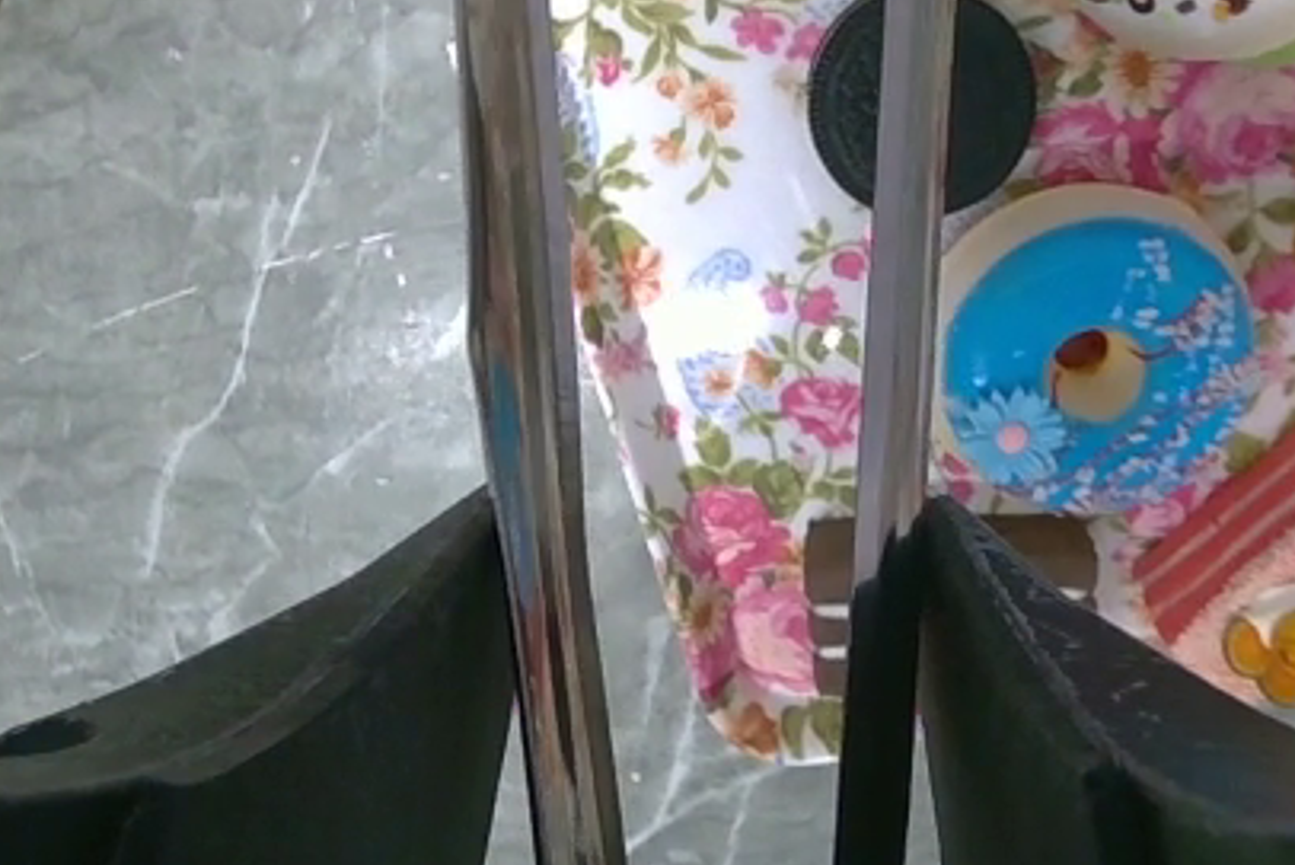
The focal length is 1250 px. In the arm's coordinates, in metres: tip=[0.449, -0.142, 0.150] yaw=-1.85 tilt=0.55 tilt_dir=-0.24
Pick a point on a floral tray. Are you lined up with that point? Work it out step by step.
Floral tray: at (722, 247)
Going straight down, the gripper lands at: (764, 253)
Error right in the picture ≈ -0.009 m
Error up in the picture ≈ 0.000 m
Picture right, in the arm's axes = (cos(yaw), sin(yaw)) = (cos(-1.85), sin(-1.85)) = (-0.276, -0.961)
Picture up, in the arm's axes = (-sin(yaw), cos(yaw)) = (0.961, -0.276)
Move = error right × picture right + error up × picture up = -0.009 × (-0.276, -0.961) + 0.000 × (0.961, -0.276) = (0.002, 0.009) m
New position = tip + move = (0.449, -0.142) + (0.002, 0.009) = (0.451, -0.133) m
Distance to move = √(0.002² + 0.009²) = 0.009 m
Lined up (within 0.02 m)? 0.009 < 0.02, so yes
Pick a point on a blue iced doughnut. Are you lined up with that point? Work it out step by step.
Blue iced doughnut: at (1098, 323)
Going straight down, the gripper lands at: (764, 253)
Error right in the picture ≈ 0.066 m
Error up in the picture ≈ -0.005 m
Picture right, in the arm's axes = (cos(yaw), sin(yaw)) = (cos(-1.85), sin(-1.85)) = (-0.276, -0.961)
Picture up, in the arm's axes = (-sin(yaw), cos(yaw)) = (0.961, -0.276)
Move = error right × picture right + error up × picture up = 0.066 × (-0.276, -0.961) + (-0.005) × (0.961, -0.276) = (-0.023, -0.062) m
New position = tip + move = (0.449, -0.142) + (-0.023, -0.062) = (0.426, -0.204) m
Distance to move = √((-0.023)² + (-0.062)²) = 0.066 m
Lined up (within 0.02 m)? 0.066 ≥ 0.02, so no
